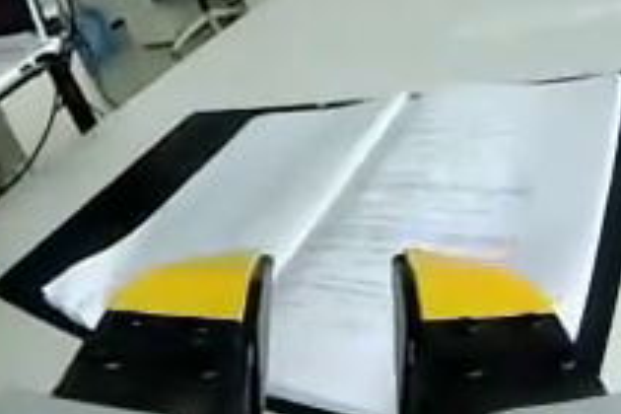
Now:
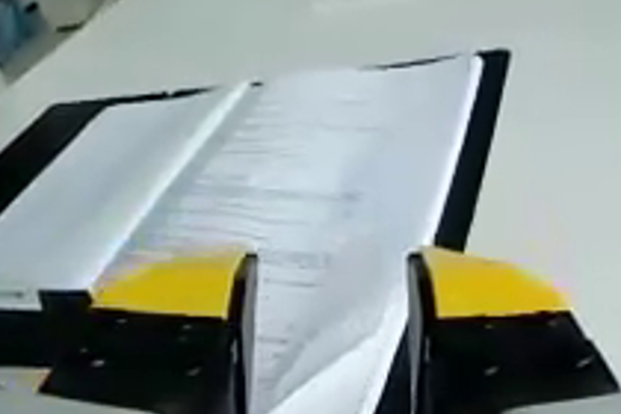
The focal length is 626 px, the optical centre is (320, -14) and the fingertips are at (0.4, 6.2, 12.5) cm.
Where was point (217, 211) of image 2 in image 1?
[402, 203]
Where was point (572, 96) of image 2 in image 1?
out of view
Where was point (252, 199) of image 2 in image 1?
[435, 193]
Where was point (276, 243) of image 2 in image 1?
[465, 230]
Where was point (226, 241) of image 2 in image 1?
[412, 229]
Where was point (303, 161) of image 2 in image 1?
[477, 160]
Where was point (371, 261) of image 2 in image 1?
[554, 243]
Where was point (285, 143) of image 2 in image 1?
[456, 145]
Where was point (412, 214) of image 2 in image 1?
[581, 210]
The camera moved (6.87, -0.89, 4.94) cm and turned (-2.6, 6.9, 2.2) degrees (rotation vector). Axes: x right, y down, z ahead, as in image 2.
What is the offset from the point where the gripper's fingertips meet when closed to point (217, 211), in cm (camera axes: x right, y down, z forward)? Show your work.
Match in image 1: (402, 203)
Lens distortion: too large to triangulate
Depth ~ 33.5 cm
Right of the camera ~ -5.8 cm
Down from the camera ~ 12.7 cm
From the fingertips = (right, down, depth) - fingertips = (-5.8, 12.7, 33.5) - (0.4, 6.2, 12.5) = (-6.2, 6.5, 21.0) cm
Is that point where the fingertips would close? no
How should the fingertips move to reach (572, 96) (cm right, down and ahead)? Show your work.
Match in image 1: out of view, so can't triangulate
Depth ~ 33.6 cm
Right of the camera ~ 14.5 cm
Down from the camera ~ 6.3 cm
From the fingertips = (right, down, depth) - fingertips = (14.5, 6.3, 33.6) - (0.4, 6.2, 12.5) = (14.1, 0.1, 21.1) cm
Is that point where the fingertips would close? no
